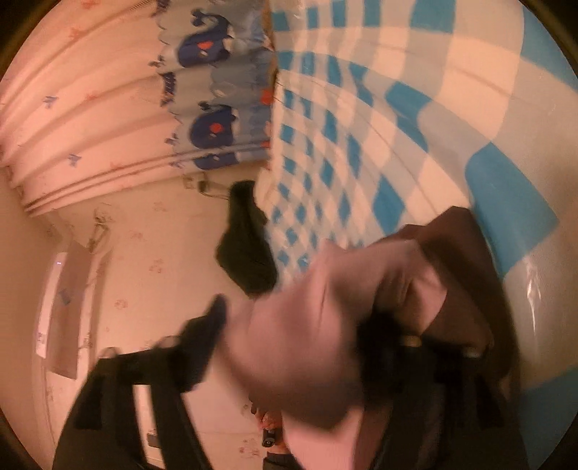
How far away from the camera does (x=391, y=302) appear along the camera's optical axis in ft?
0.279

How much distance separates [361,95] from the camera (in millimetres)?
231

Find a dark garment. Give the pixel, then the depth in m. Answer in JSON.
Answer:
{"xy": [246, 246], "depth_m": 1.009}

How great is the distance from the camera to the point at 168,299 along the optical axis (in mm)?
1097

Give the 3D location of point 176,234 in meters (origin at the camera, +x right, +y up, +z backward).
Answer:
(-0.760, 0.037, -1.344)

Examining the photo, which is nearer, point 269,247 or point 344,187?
point 344,187

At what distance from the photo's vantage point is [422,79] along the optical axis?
0.117 m

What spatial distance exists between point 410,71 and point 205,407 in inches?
49.96

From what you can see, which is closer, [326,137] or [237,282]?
[326,137]

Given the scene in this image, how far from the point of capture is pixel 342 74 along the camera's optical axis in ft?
0.847

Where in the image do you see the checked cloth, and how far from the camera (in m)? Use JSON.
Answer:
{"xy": [379, 119], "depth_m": 0.210}

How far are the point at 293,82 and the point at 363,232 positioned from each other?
1.283ft

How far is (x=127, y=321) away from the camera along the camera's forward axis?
0.996 metres

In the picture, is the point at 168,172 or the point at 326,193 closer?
the point at 326,193

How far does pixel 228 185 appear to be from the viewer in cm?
122.0

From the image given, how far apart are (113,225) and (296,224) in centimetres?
154.3

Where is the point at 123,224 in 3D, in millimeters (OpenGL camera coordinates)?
(-1277, 115, -1351)

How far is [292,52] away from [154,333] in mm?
1351

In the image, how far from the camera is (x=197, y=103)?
2.384 ft
